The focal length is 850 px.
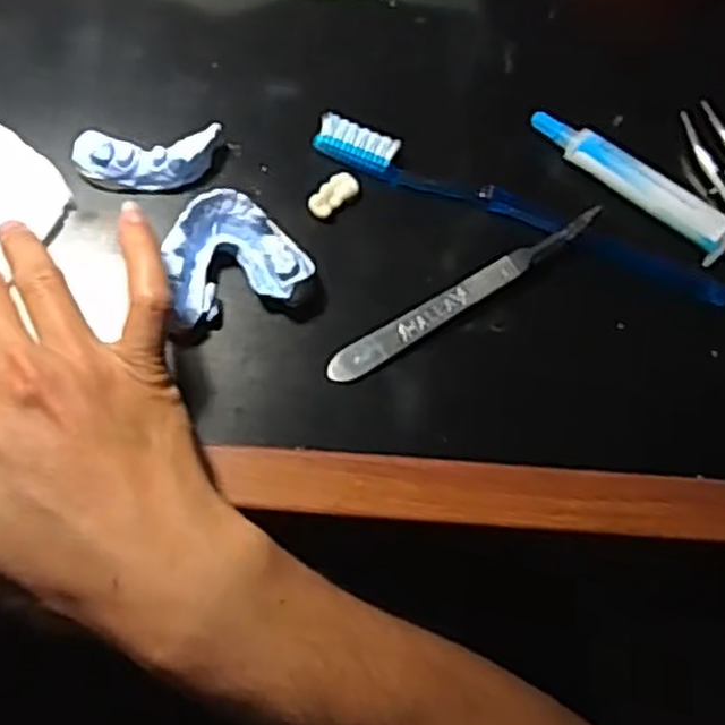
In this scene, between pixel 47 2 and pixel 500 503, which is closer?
pixel 500 503

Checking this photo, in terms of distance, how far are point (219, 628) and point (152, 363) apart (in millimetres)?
94

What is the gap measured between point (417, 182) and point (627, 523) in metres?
0.164

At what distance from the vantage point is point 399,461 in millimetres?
351

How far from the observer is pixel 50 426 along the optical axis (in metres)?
0.279

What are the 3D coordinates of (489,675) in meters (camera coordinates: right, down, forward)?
(0.042, 0.107, 0.323)

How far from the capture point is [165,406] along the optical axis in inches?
12.00

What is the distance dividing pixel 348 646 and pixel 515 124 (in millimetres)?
246

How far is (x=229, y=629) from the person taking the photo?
27.9 cm

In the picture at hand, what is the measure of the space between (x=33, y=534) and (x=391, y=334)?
16.6 cm

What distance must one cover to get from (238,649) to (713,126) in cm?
31.5

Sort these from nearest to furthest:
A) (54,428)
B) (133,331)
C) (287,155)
(54,428)
(133,331)
(287,155)

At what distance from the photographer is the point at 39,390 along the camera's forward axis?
0.918ft

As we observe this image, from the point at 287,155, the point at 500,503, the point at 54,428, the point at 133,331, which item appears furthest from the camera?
the point at 287,155

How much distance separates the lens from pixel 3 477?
0.896 feet

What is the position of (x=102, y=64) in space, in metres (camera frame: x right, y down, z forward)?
(-0.127, -0.146, 0.393)

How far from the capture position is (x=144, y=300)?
11.95 inches

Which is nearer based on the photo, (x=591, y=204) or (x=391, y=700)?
(x=391, y=700)

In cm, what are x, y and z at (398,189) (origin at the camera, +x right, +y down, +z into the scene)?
(1.5, -7.9, 39.0)

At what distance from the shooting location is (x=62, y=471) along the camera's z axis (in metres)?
0.277

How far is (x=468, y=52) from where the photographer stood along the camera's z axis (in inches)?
16.48

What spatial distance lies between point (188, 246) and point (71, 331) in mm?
71

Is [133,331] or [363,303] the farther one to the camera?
[363,303]
